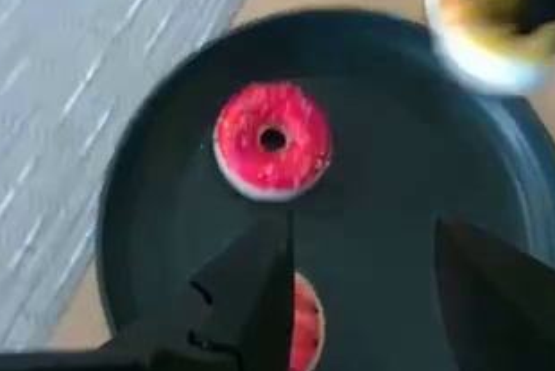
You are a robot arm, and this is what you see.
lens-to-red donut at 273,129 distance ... 11 inches
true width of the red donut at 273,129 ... 2 inches
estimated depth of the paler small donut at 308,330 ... 9 inches
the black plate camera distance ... 11 inches
